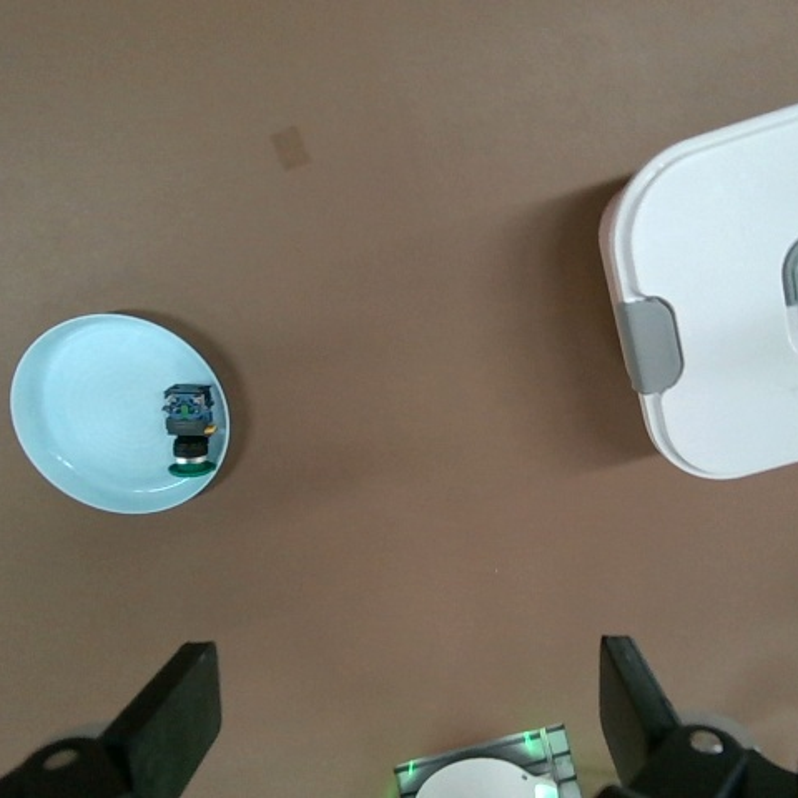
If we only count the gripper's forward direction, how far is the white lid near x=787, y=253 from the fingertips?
27.0 centimeters
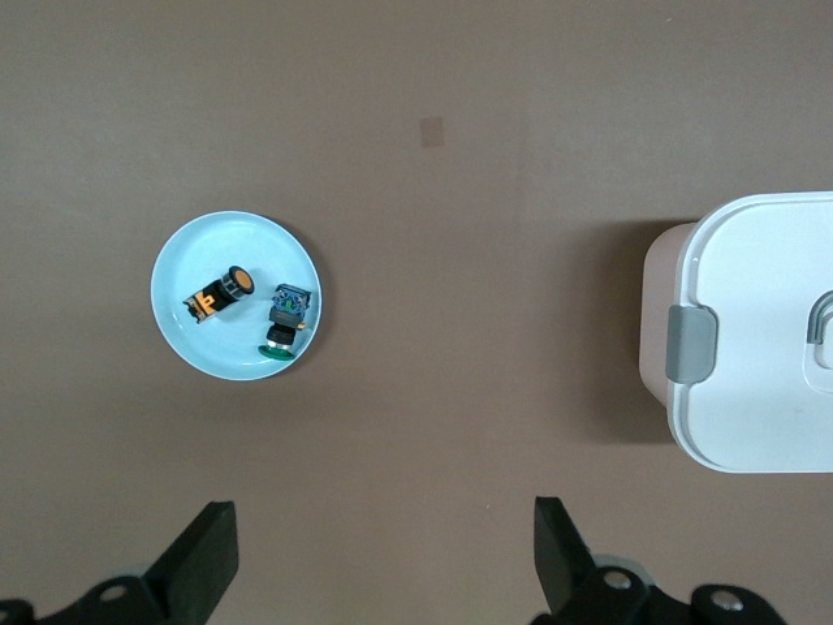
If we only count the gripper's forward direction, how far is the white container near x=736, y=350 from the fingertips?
25.2 centimeters
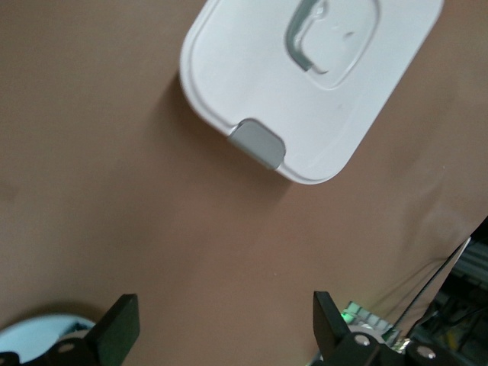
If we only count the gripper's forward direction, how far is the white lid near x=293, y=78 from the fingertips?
17.2 centimeters
